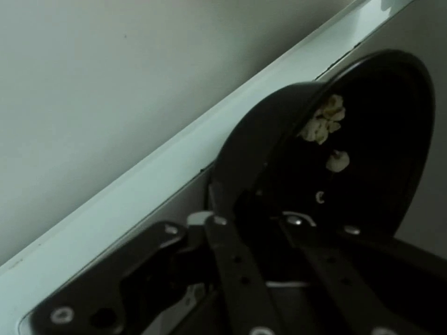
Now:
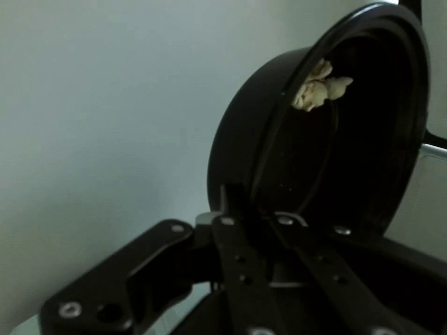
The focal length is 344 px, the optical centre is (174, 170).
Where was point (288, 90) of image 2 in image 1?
moved
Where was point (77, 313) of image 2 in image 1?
on the gripper
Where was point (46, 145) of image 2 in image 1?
out of view
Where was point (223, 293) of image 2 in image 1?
on the gripper
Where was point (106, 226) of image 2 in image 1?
out of view
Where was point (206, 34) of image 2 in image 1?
out of view
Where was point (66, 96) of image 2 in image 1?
out of view
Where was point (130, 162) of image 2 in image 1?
out of view
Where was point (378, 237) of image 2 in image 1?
on the gripper
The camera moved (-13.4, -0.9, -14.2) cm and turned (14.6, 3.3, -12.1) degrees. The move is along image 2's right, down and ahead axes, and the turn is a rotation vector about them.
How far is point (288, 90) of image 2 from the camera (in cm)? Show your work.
Same point in image 1: it moved, so can't triangulate
Depth by eye: about 14.5 cm
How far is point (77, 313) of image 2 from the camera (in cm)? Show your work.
Same point in image 1: it moves with the camera, so can't triangulate
Depth by eye: about 8.3 cm
